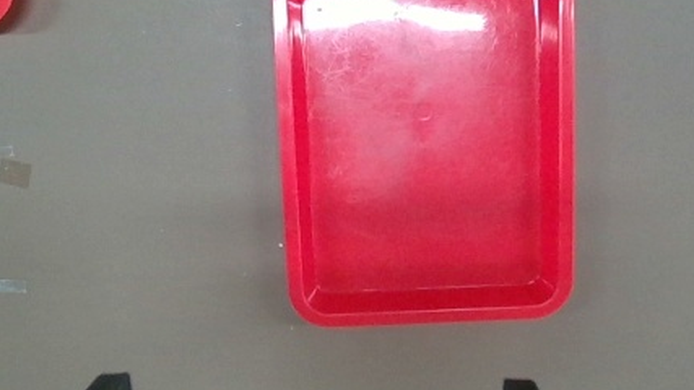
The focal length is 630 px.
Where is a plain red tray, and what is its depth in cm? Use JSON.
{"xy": [428, 64], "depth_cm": 58.4}
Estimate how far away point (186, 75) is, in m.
0.59
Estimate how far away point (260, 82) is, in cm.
58.7
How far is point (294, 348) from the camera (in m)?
0.62
